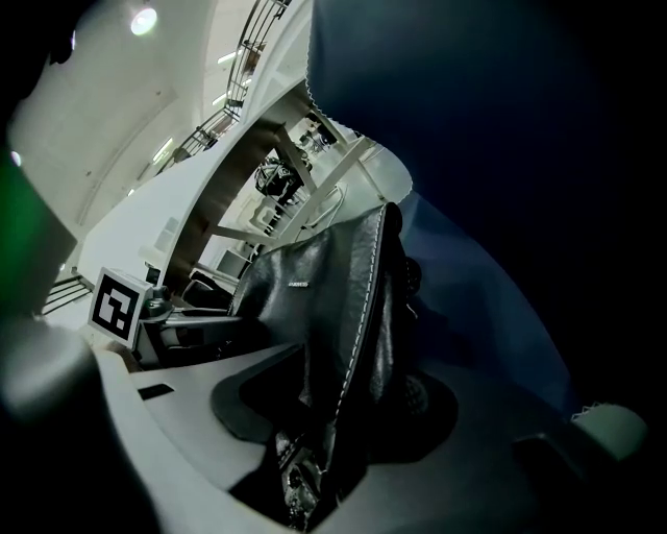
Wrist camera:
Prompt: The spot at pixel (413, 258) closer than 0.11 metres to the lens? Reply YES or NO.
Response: NO

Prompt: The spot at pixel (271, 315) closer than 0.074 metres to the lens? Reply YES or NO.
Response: NO

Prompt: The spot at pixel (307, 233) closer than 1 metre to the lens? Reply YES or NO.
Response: NO

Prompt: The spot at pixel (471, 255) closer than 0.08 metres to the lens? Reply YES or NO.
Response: NO

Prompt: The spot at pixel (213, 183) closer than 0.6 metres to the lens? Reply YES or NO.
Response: YES

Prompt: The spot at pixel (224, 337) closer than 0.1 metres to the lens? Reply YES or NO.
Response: NO

